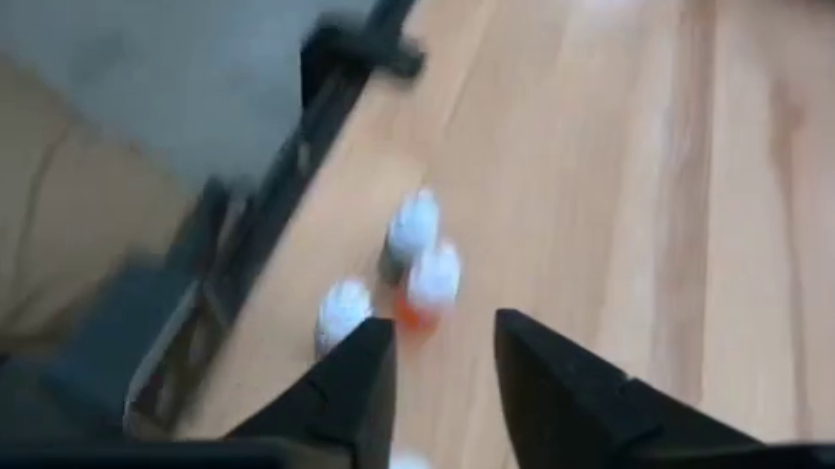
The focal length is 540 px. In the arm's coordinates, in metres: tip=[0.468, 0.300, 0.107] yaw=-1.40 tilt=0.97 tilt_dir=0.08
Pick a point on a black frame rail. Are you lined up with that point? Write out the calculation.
Black frame rail: pixel (276, 202)
Going straight down, the gripper lands at: (389, 449)
Offset right in the image ≈ -0.051 m
Offset up in the image ≈ 0.099 m
Image right, in the arm's axes = (cos(yaw), sin(yaw)) = (cos(-1.40), sin(-1.40)) = (0.170, -0.985)
Image up, in the arm's axes = (-sin(yaw), cos(yaw)) = (0.985, 0.170)
Move = offset right × image right + offset up × image up = -0.051 × (0.170, -0.985) + 0.099 × (0.985, 0.170) = (0.089, 0.067) m
Target = tip + move = (0.468, 0.300) + (0.089, 0.067) = (0.557, 0.367) m
Length of the move = √(0.089² + 0.067²) = 0.111 m
Lined up (within 0.02 m)? 0.111 ≥ 0.02, so no
